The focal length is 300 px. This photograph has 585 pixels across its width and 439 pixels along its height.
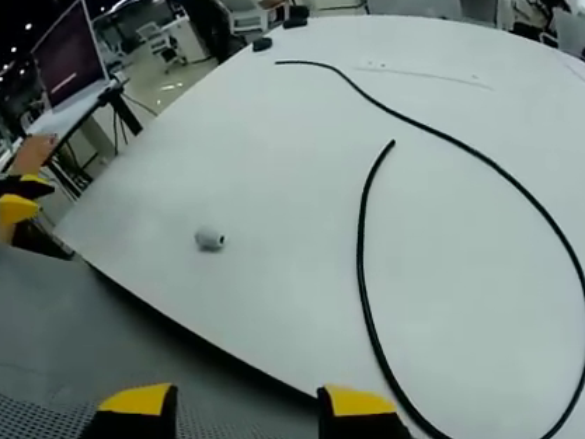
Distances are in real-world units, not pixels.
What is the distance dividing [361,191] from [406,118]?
16.4 centimetres

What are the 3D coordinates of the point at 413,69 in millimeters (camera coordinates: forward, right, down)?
(510, 250, -307)

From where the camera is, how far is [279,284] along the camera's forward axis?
0.272m

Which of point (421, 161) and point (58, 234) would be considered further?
point (58, 234)

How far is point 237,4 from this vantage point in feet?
7.102

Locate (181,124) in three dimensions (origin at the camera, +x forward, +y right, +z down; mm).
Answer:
(581, -229, -211)

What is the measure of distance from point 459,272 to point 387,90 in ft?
1.167

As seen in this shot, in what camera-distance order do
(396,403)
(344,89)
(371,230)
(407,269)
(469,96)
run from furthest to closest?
(344,89) > (469,96) > (371,230) > (407,269) > (396,403)

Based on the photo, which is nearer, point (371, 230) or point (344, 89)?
point (371, 230)

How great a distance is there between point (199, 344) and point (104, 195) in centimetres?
39.0

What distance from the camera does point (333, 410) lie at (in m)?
0.085

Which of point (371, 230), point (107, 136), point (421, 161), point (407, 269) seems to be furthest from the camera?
point (107, 136)

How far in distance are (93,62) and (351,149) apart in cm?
57.7

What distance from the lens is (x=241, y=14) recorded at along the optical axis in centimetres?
226.2

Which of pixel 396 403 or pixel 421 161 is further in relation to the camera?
pixel 421 161

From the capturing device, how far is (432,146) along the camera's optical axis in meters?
0.348

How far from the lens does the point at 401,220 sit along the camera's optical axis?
287mm

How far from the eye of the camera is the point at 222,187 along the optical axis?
0.391 meters

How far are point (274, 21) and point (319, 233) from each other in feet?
9.170

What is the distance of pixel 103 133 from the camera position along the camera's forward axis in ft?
5.813

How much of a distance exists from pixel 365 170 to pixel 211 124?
1.079ft

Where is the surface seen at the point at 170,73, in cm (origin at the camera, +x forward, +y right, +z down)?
(391.8, -177.3, -233.1)

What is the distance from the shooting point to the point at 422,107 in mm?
412
